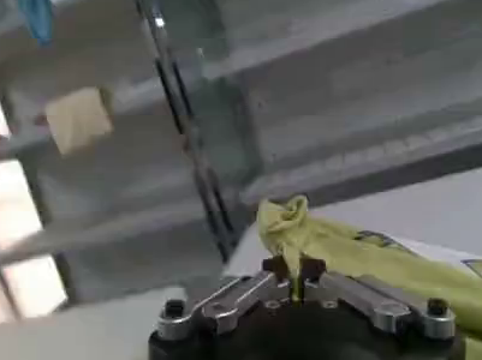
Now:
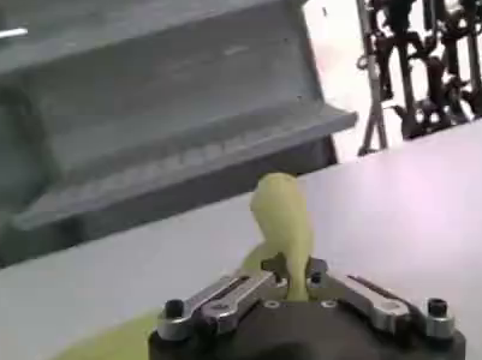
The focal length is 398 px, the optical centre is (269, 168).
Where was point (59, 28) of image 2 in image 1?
[271, 35]
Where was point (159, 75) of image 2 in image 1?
[356, 72]
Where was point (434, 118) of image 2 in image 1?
out of view
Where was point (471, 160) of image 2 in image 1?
out of view
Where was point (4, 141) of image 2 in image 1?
[230, 131]
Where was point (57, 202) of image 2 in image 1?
[272, 184]
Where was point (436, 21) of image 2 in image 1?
out of view
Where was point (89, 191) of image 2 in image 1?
[299, 175]
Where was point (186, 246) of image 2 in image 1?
[458, 201]
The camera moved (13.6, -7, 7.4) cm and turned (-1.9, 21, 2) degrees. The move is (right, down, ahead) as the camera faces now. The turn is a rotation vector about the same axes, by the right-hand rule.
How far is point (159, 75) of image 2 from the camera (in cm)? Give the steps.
Same point in image 1: (356, 72)
Lens distortion: small
Without the rotation = (356, 72) rotated by (1.9, -21, -2) degrees = (205, 58)
Disparity in x = 205 - 159 = 46 px
Pixels from centre = 205 - 269 = -64 px
Depth = (focal length * move right - pixels from centre * move ahead) / disparity = (398 * 13.6 - (-64) * 7.4) / 46 = (5412.8 - (-473.6)) / 46 = 5886.4 / 46 = 128.0 cm
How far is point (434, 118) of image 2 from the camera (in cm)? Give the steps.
Same point in image 1: out of view, so can't triangulate
Estimated depth ≈ 119.5 cm
